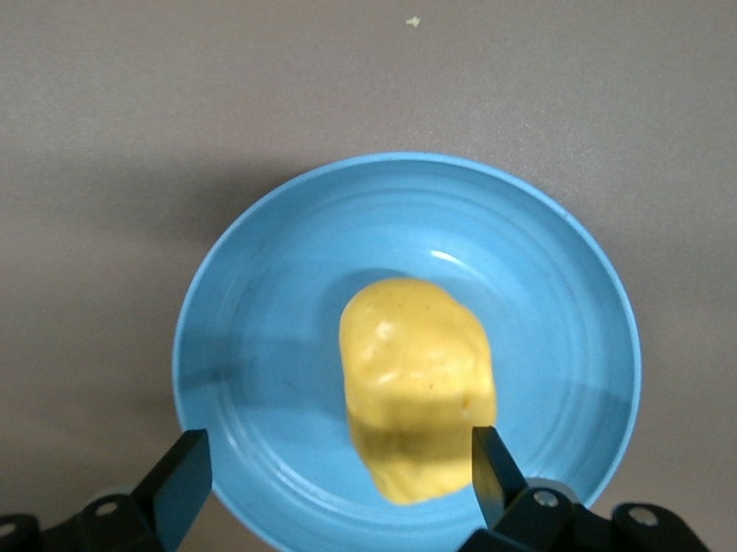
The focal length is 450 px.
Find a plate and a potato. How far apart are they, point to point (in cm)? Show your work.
Plate: pixel (266, 289), depth ≈ 19.6 cm
Potato: pixel (417, 385), depth ≈ 15.7 cm
Difference in the image plane ≈ 7.0 cm
Depth difference = 19.6 - 15.7 = 3.9 cm
Straight-line distance = √(difference in the image plane² + depth difference²) = √(7.0² + 3.9²) = 8.0 cm
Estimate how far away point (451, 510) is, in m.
0.21
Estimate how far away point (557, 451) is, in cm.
19.5
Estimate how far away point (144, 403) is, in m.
0.22
